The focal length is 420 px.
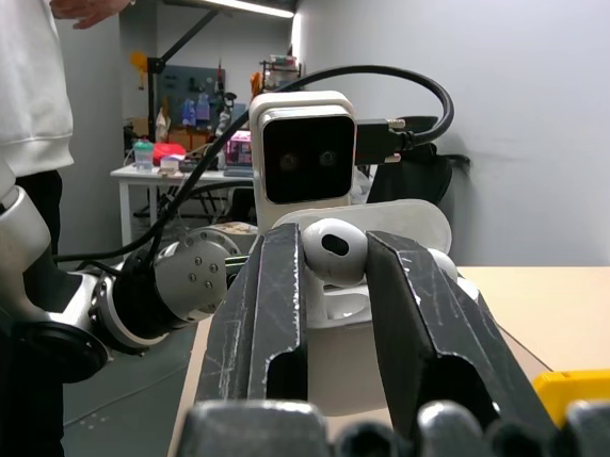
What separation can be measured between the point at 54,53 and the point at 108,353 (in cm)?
73.3

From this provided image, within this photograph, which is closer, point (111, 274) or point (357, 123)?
point (357, 123)

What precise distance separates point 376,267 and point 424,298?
22 millimetres

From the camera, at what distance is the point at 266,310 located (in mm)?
65

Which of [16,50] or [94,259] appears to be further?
[16,50]

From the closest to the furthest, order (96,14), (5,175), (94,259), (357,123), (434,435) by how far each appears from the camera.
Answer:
(434,435), (357,123), (5,175), (94,259), (96,14)

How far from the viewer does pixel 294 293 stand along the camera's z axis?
68 millimetres

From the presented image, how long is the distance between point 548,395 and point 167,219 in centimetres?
28.8

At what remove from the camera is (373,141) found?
0.200 m

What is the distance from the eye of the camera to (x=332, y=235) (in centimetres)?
9.9

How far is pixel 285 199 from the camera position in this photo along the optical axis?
0.608 feet

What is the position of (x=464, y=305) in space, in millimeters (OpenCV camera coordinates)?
(25, 12, 67)

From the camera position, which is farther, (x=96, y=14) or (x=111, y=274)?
(x=96, y=14)

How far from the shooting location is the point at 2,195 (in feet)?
0.861

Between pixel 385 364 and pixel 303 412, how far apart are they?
37mm

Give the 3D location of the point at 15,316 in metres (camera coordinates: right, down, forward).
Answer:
(-0.193, 0.059, 0.280)

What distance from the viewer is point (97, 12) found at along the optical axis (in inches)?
32.76

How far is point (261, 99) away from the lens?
0.177 meters

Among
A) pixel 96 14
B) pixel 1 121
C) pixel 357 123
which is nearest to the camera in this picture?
pixel 357 123

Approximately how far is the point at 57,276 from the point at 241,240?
5.70 inches

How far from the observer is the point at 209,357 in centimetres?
6.0

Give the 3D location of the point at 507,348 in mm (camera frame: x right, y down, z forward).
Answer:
(29, 18, 62)

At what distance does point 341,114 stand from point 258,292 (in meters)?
0.120
